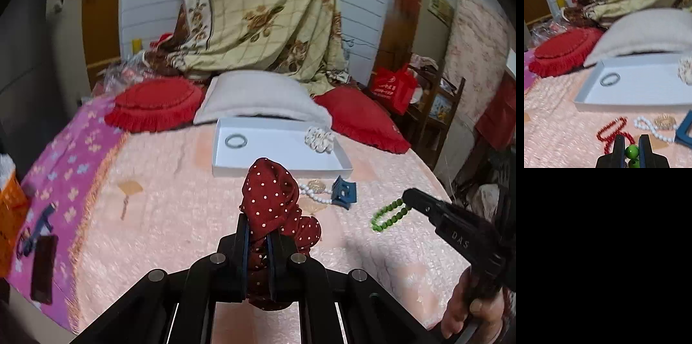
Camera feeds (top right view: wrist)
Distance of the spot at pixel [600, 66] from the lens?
About 60.0 cm.

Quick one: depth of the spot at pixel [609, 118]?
The camera is 41.6 cm from the spot at pixel [609, 118].

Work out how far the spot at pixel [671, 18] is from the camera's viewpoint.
55.8 cm from the camera.

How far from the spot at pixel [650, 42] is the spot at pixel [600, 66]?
Just about 17.8 cm.

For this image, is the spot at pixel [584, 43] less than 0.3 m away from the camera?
Nope

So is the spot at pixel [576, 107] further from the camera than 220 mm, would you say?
Yep

